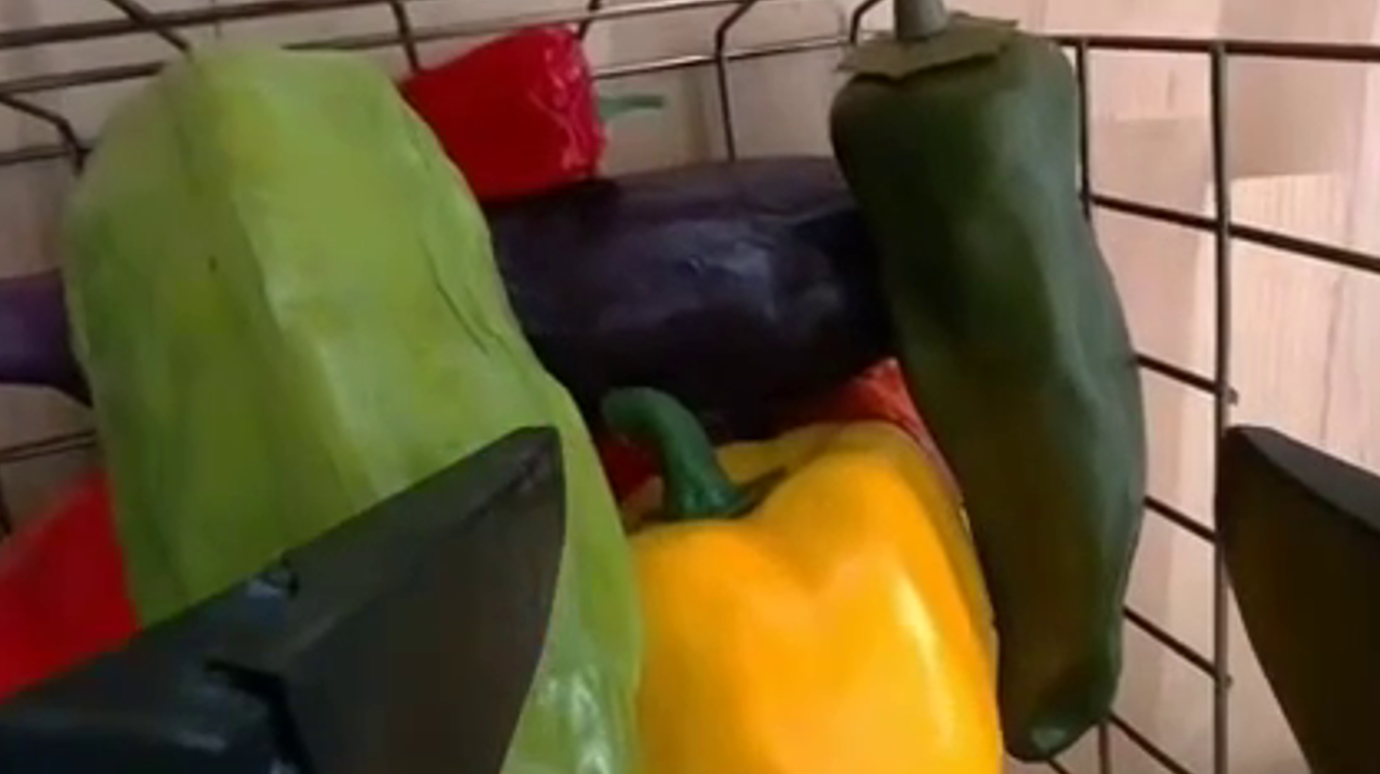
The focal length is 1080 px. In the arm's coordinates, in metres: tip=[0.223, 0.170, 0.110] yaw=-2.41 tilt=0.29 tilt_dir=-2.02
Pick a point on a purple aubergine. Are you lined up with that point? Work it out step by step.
Purple aubergine: at (690, 276)
Going straight down, the gripper lands at: (746, 289)
Gap right in the picture ≈ -0.009 m
Gap up in the picture ≈ 0.002 m
Picture right, in the arm's axes = (cos(yaw), sin(yaw)) = (cos(-2.41), sin(-2.41)) = (-0.744, -0.668)
Picture up, in the arm's axes = (-sin(yaw), cos(yaw)) = (0.668, -0.744)
Move = gap right · picture right + gap up · picture up = -0.009 · (-0.744, -0.668) + 0.002 · (0.668, -0.744) = (0.008, 0.005) m
Goal = tip + move = (0.223, 0.170) + (0.008, 0.005) = (0.231, 0.175) m
Length of the move = √(0.008² + 0.005²) = 0.009 m
Lined up (within 0.02 m)? 0.009 < 0.02, so yes
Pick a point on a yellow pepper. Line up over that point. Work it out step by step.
Yellow pepper: at (815, 709)
Going straight down, the gripper lands at: (746, 289)
Gap right in the picture ≈ -0.003 m
Gap up in the picture ≈ -0.045 m
Picture right, in the arm's axes = (cos(yaw), sin(yaw)) = (cos(-2.41), sin(-2.41)) = (-0.744, -0.668)
Picture up, in the arm's axes = (-sin(yaw), cos(yaw)) = (0.668, -0.744)
Move = gap right · picture right + gap up · picture up = -0.003 · (-0.744, -0.668) + (-0.045) · (0.668, -0.744) = (-0.028, 0.035) m
Goal = tip + move = (0.223, 0.170) + (-0.028, 0.035) = (0.195, 0.205) m
Length of the move = √((-0.028)² + 0.035²) = 0.045 m
Already lined up (within 0.02 m)? 0.045 ≥ 0.02, so no
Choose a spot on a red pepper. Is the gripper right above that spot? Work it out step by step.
Red pepper: at (514, 110)
Going straight down, the gripper lands at: (746, 289)
Gap right in the picture ≈ -0.036 m
Gap up in the picture ≈ 0.030 m
Picture right, in the arm's axes = (cos(yaw), sin(yaw)) = (cos(-2.41), sin(-2.41)) = (-0.744, -0.668)
Picture up, in the arm's axes = (-sin(yaw), cos(yaw)) = (0.668, -0.744)
Move = gap right · picture right + gap up · picture up = -0.036 · (-0.744, -0.668) + 0.030 · (0.668, -0.744) = (0.047, 0.002) m
Goal = tip + move = (0.223, 0.170) + (0.047, 0.002) = (0.270, 0.172) m
Length of the move = √(0.047² + 0.002²) = 0.047 m
Lined up (within 0.02 m)? 0.047 ≥ 0.02, so no
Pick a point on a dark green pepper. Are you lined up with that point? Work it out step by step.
Dark green pepper: at (954, 110)
Going straight down, the gripper lands at: (746, 289)
Gap right in the picture ≈ 0.022 m
Gap up in the picture ≈ 0.032 m
Picture right, in the arm's axes = (cos(yaw), sin(yaw)) = (cos(-2.41), sin(-2.41)) = (-0.744, -0.668)
Picture up, in the arm's axes = (-sin(yaw), cos(yaw)) = (0.668, -0.744)
Move = gap right · picture right + gap up · picture up = 0.022 · (-0.744, -0.668) + 0.032 · (0.668, -0.744) = (0.005, -0.039) m
Goal = tip + move = (0.223, 0.170) + (0.005, -0.039) = (0.228, 0.131) m
Length of the move = √(0.005² + (-0.039)²) = 0.039 m
Lined up (within 0.02 m)? 0.039 ≥ 0.02, so no
